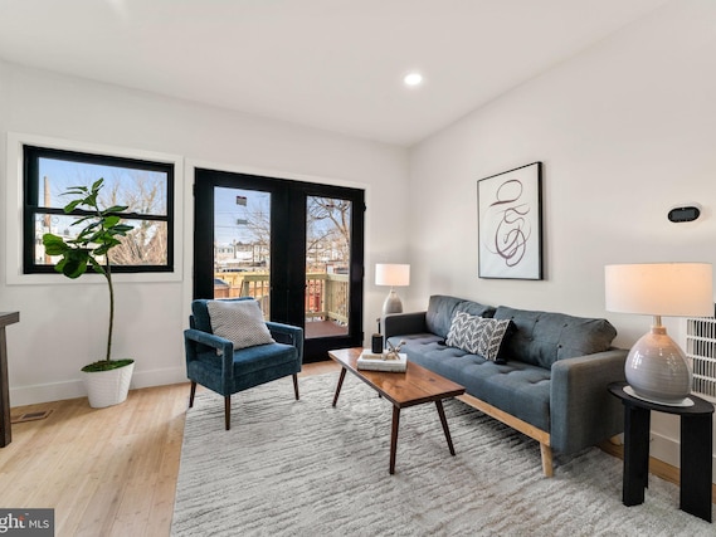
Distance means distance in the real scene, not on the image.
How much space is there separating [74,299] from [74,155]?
1256mm

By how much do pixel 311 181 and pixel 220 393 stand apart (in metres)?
2.48

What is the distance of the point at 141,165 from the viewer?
3240 millimetres

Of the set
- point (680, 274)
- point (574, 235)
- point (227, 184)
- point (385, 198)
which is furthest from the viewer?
point (385, 198)

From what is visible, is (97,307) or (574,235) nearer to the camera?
(574,235)

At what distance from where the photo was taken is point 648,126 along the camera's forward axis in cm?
207

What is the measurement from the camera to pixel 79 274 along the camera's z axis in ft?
8.75

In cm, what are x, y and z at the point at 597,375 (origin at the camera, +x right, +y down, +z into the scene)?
(132, 59, 180)

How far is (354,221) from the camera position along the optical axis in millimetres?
4219

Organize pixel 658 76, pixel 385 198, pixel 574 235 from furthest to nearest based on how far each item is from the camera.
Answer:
1. pixel 385 198
2. pixel 574 235
3. pixel 658 76

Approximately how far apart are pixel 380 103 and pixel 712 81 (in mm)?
2390

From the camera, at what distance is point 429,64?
268 cm

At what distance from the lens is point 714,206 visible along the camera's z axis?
1.78 m

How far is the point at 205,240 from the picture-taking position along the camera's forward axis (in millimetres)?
3460

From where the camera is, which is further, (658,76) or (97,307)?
(97,307)

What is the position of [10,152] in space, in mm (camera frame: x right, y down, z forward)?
(-2745, -919, 2770)

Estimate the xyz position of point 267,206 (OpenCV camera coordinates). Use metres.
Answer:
(-1.00, -0.69, 3.78)

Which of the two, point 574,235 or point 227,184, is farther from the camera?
point 227,184

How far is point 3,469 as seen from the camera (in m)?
1.95

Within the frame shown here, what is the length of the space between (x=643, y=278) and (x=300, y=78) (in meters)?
2.86

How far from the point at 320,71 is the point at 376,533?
313 centimetres

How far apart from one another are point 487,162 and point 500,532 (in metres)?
2.95

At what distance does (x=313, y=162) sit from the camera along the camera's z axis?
12.9ft
